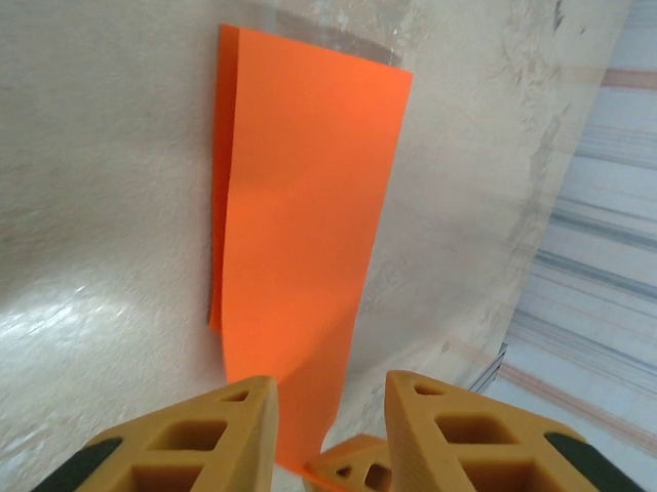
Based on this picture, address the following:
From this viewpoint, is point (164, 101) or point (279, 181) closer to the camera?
point (164, 101)

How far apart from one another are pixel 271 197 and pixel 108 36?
0.066 m

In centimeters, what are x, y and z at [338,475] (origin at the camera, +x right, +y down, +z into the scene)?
(0.6, 9.8, 16.7)

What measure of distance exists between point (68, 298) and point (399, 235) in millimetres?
176

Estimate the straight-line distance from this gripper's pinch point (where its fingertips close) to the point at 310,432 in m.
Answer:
0.139

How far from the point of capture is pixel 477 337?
0.509 meters

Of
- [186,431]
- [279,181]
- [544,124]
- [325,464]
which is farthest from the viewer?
[544,124]

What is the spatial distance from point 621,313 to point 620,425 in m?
0.187

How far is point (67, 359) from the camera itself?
0.108 metres

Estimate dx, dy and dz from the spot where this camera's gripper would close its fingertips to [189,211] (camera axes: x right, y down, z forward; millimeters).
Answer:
(-42, -44, 28)

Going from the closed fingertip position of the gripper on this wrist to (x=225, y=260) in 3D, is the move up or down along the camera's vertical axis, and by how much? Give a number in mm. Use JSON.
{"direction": "up", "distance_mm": 28}

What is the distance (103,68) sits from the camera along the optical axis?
0.091m

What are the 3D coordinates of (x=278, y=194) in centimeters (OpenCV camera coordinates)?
(-1.6, -1.7, 14.2)

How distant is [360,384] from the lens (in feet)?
0.888

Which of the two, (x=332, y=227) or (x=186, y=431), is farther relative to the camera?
(x=332, y=227)

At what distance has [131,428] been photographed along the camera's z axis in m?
0.067

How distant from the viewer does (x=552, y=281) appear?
0.668m

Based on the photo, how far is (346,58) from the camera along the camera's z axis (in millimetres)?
144

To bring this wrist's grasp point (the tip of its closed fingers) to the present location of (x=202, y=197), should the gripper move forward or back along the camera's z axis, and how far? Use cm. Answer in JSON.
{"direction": "forward", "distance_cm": 3.0}

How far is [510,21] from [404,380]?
263 millimetres

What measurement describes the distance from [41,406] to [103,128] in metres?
0.076

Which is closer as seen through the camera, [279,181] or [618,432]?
[279,181]

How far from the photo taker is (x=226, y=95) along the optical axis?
0.117 meters

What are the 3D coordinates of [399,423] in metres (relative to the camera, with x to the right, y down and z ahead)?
(0.014, 0.034, 0.076)

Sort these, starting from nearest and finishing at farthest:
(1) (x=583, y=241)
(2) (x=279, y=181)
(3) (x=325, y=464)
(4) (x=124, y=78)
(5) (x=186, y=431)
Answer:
(5) (x=186, y=431) → (4) (x=124, y=78) → (2) (x=279, y=181) → (3) (x=325, y=464) → (1) (x=583, y=241)

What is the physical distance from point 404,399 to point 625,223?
68.7cm

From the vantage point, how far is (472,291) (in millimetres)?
411
